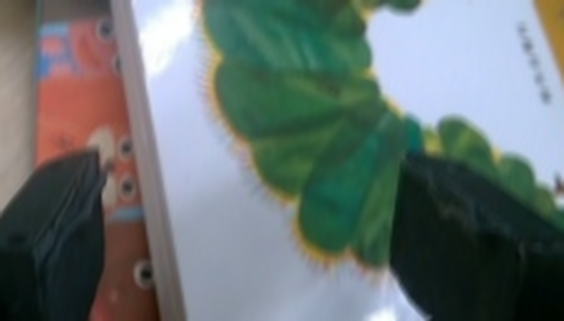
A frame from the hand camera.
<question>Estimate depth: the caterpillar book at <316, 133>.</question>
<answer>125 millimeters</answer>
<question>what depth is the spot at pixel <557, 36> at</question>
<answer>206 millimeters</answer>
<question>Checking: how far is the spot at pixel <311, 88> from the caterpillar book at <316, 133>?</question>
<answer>11 millimeters</answer>
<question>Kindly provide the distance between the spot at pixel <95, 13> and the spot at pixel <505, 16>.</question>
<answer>118 millimeters</answer>
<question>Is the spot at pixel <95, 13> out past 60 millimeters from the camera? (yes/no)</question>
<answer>Yes</answer>
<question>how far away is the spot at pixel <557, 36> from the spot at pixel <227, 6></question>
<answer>135 millimeters</answer>
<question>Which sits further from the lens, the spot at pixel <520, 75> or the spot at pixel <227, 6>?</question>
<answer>The spot at pixel <520, 75></answer>
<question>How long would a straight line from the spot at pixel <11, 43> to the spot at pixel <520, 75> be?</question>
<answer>143 millimeters</answer>
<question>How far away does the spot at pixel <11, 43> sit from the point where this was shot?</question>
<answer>140 millimeters</answer>
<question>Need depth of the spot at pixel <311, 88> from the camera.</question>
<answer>129 millimeters</answer>
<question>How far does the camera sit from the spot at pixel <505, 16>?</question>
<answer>171 millimeters</answer>
